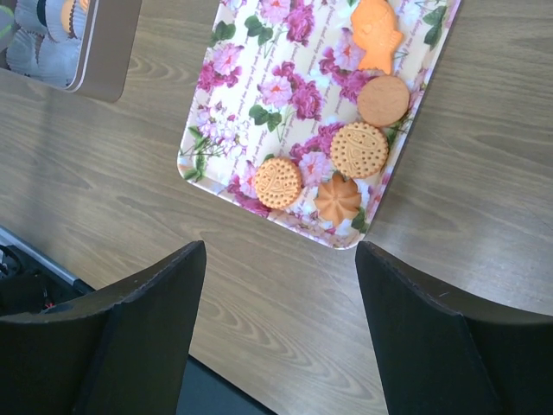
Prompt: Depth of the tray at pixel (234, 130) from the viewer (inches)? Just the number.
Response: 13.6

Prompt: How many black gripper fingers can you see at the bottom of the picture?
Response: Two

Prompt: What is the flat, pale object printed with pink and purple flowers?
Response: It is a tray with a floral pattern.

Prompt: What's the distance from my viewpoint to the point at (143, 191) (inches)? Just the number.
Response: 16.0

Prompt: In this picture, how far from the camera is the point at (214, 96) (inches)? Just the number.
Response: 14.0

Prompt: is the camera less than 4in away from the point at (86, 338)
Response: yes

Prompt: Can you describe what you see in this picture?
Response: Several cookies of different shapes lie on a flowery tray on a wood-grain surface, with part of a grey box at the top left and your black gripper in the foreground.

